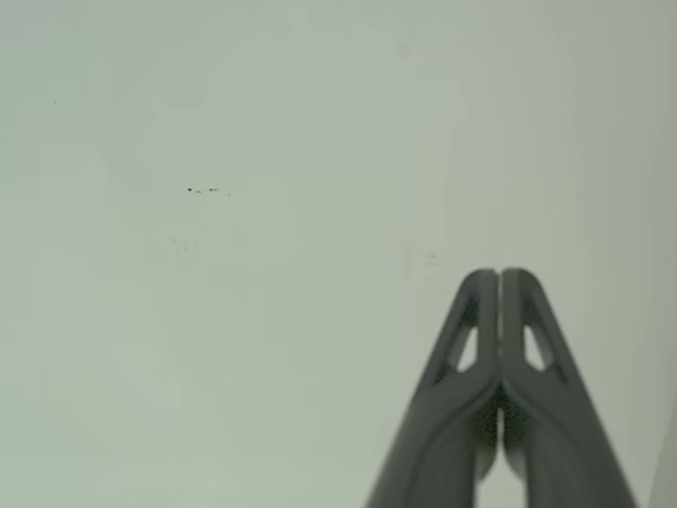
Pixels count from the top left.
depth reading for pixel 139,35: 58.0 cm.
camera-to-pixel 267,164 distance: 61.0 cm.
estimated depth of pixel 322,166: 59.7 cm.
